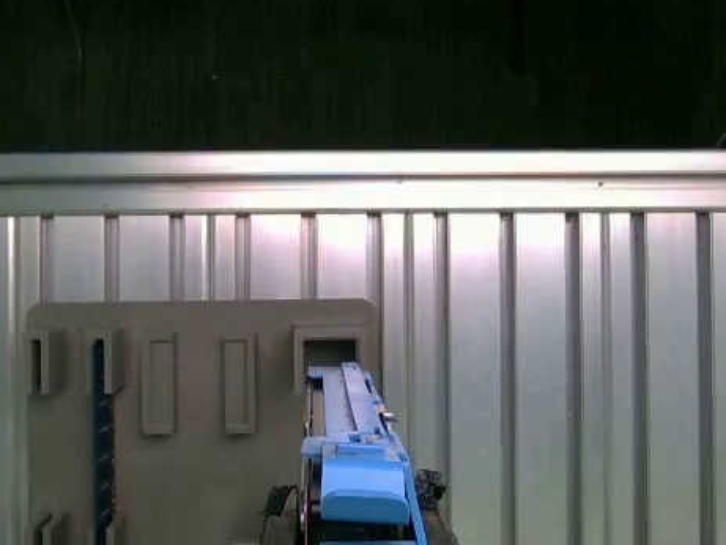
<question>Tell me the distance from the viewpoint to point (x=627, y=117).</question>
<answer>119.7 cm</answer>
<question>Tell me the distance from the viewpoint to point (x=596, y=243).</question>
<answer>38.7 cm</answer>
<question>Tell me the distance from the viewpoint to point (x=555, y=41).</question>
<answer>118.6 cm</answer>
